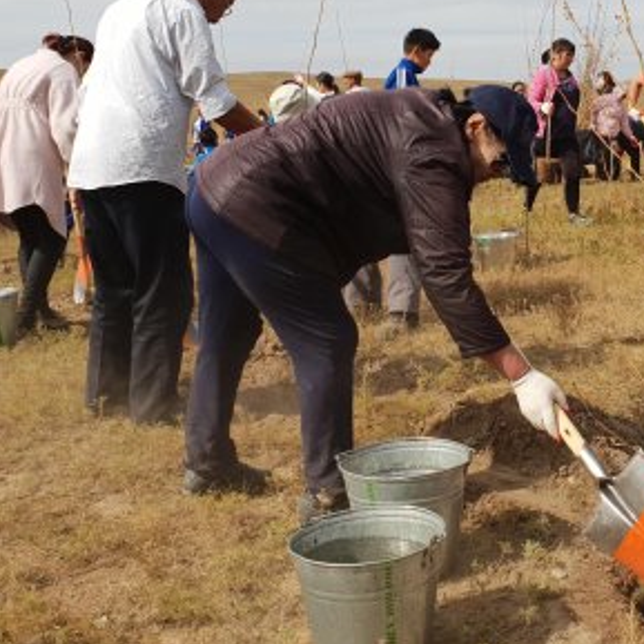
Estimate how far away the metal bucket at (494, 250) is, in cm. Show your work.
Edges: (473, 250), (519, 250)
True span: about 32.5 cm
Span in pixels = 519 - 473 = 46 px
Focal length: about 1040 px
Depth = focal length * true span / span in pixels = 1040 * 32.5 / 46 = 734.8 cm
